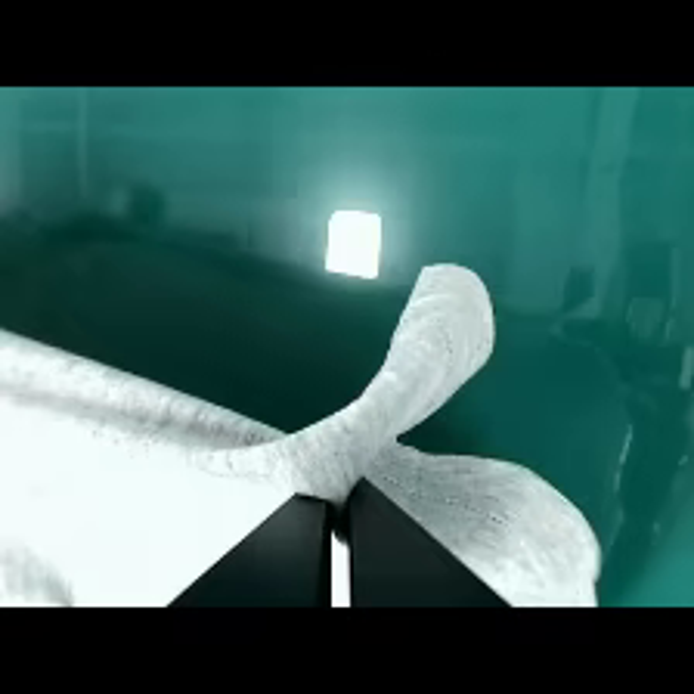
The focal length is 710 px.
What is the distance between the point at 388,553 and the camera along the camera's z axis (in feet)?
0.396

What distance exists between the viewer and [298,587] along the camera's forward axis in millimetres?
112

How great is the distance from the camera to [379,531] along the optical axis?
130 mm
